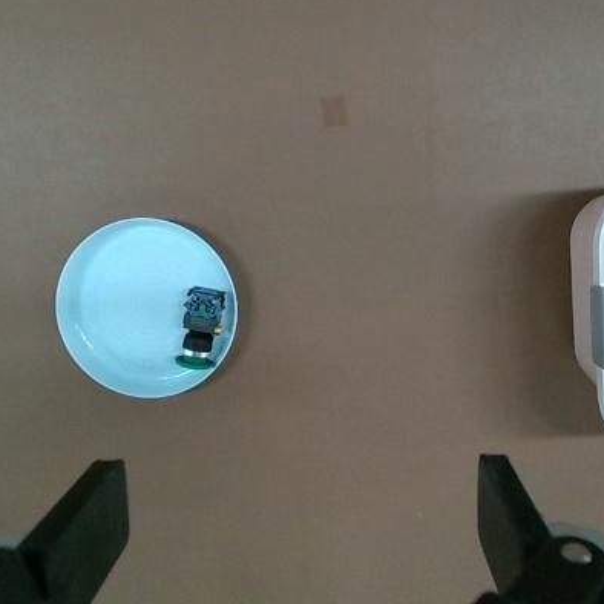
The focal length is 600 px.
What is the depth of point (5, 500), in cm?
63.7
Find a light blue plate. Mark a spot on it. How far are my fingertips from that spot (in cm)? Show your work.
Where the fingertips would meet: pixel (306, 467), depth ~ 16.4 cm
Light blue plate: pixel (126, 281), depth ~ 61.0 cm
Ahead = object depth - fingertip depth = 61.0 - 16.4 = 44.6 cm
Right of the fingertips ~ -21.3 cm
Down from the fingertips ~ -2.3 cm
Distance = sqrt(ahead**2 + right**2 + down**2) = sqrt(44.6**2 + (-21.3)**2 + (-2.3)**2) = 49.5 cm
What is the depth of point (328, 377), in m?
0.619
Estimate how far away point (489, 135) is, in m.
0.594
